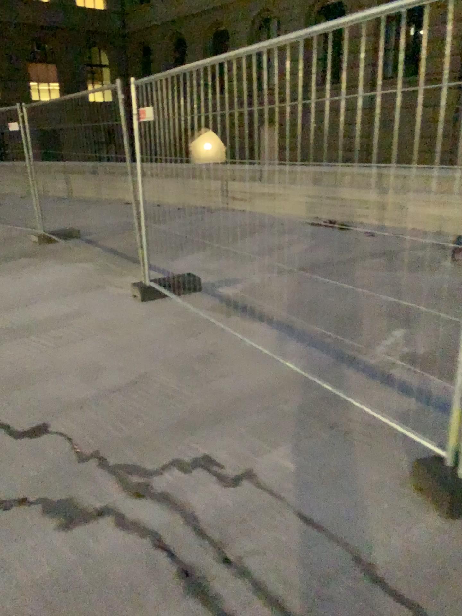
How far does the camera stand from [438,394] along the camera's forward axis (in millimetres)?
2943

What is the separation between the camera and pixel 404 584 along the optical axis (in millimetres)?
1733

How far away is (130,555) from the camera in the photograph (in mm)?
1903

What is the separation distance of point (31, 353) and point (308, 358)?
2.03m

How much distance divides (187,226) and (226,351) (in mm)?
1053

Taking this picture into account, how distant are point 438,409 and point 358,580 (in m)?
1.26

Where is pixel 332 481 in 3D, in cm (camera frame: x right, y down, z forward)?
(46, 81, 227)

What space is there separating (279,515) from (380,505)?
0.42m

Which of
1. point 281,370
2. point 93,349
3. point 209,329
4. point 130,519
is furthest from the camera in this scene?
point 209,329

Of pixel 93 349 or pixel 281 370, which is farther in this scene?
pixel 93 349

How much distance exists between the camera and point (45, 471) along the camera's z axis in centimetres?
242

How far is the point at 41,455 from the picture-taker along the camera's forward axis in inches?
100

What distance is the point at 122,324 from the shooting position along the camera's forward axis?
4242 millimetres

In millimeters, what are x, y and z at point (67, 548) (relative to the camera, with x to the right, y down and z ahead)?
(-625, 951, 1947)

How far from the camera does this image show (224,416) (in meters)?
2.85

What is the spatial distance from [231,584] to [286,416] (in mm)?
1175

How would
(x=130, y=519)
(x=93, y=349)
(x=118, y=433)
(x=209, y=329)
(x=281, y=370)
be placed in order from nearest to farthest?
(x=130, y=519), (x=118, y=433), (x=281, y=370), (x=93, y=349), (x=209, y=329)

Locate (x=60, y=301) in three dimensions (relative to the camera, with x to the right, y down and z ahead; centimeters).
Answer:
(-166, 0, 495)

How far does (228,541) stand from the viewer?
76.9 inches

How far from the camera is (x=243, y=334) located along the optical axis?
12.9 feet

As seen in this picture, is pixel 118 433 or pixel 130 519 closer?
pixel 130 519

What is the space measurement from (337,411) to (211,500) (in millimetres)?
968
